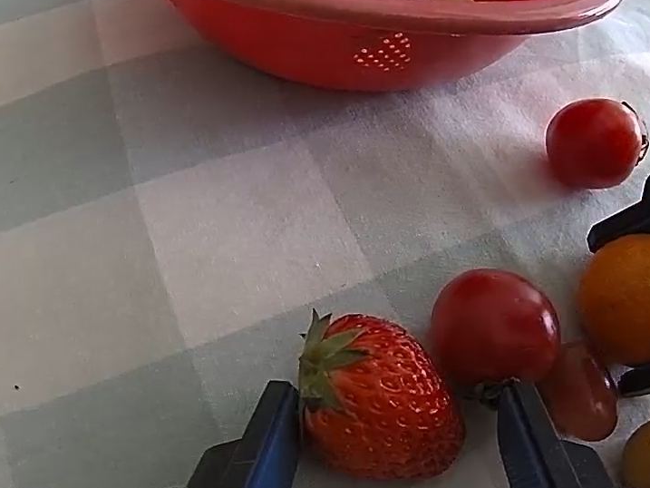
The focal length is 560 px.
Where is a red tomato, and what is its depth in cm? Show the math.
Pixel: (494, 326)
Edge pixels: (431, 329), (558, 322)
Span in the image = √((558 − 431)² + (329 − 322)²) = 127 px
Physical span ≈ 3.2 cm
Depth = focal length × physical span ÷ span in the image = 560 × 3.2 ÷ 127 = 14.1 cm
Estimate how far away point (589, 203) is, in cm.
19.2
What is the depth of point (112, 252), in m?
0.14
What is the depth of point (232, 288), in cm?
14.8
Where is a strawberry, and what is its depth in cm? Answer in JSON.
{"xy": [383, 413], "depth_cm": 11.3}
